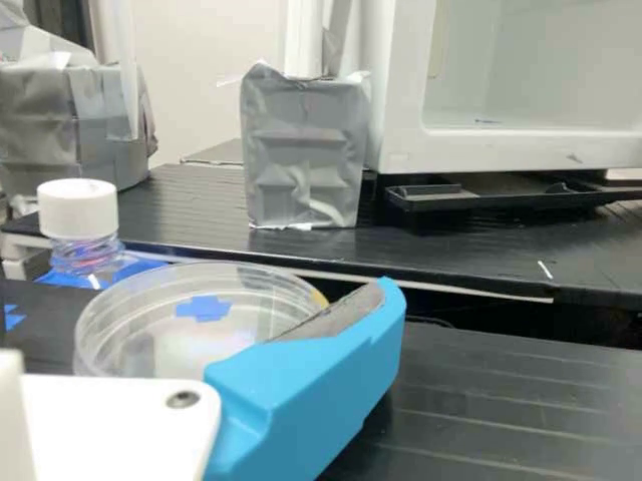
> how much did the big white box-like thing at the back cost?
can't tell from a photo
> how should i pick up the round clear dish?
gently, by its sides
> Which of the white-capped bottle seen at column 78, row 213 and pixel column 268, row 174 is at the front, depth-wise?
For the white-capped bottle seen at column 78, row 213 versus pixel column 268, row 174, closer to the camera is the white-capped bottle seen at column 78, row 213.
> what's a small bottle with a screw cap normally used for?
it's normally used for holding and storing liquids or other small contents.
